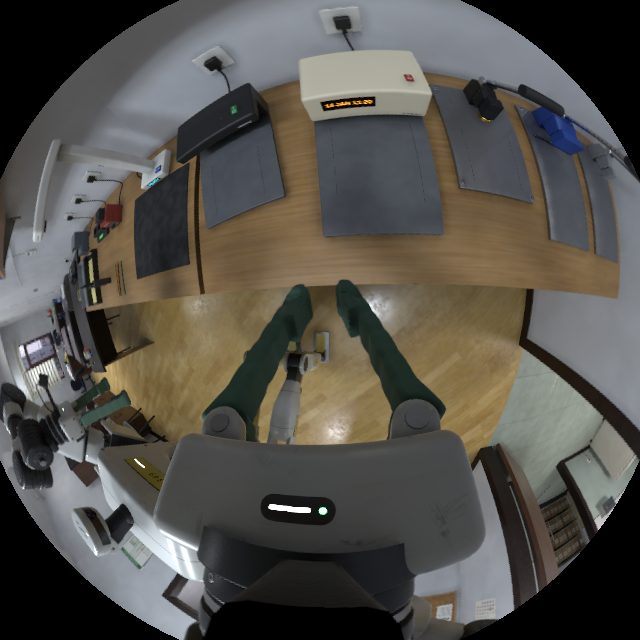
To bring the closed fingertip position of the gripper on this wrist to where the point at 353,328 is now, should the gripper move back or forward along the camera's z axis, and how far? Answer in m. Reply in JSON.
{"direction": "back", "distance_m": 0.032}

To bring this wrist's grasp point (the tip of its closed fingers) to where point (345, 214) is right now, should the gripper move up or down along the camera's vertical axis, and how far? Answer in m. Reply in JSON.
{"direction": "up", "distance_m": 0.202}

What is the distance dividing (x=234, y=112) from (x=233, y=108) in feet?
0.049

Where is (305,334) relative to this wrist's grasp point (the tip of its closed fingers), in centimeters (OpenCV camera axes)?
(-10.1, 11.5, 123.6)

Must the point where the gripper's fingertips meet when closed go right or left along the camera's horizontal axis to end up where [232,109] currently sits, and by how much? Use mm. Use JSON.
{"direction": "left", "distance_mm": 206}

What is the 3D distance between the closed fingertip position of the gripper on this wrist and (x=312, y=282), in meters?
0.317

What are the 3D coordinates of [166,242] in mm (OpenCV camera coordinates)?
(-526, -265, 553)

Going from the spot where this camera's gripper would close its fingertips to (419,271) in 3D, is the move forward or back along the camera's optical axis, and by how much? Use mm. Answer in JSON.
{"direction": "forward", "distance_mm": 245}

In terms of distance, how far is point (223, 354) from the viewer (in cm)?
164.5

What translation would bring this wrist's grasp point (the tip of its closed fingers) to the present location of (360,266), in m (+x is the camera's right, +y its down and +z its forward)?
(0.086, -0.101, 0.273)

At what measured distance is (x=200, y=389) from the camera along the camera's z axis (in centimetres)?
187.4

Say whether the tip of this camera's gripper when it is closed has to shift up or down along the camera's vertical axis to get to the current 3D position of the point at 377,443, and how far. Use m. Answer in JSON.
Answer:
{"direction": "down", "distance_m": 0.053}

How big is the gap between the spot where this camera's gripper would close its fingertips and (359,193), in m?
0.327

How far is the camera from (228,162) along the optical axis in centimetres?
42.6

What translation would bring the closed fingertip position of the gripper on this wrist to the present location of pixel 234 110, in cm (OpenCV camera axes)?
(-20.0, -46.4, 10.5)

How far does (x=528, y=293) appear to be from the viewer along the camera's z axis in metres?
0.926

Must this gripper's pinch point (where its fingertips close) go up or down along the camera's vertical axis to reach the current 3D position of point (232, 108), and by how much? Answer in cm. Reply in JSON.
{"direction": "up", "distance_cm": 47.2}

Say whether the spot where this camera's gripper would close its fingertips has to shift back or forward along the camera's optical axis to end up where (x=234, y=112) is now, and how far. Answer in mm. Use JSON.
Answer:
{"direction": "forward", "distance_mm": 108}
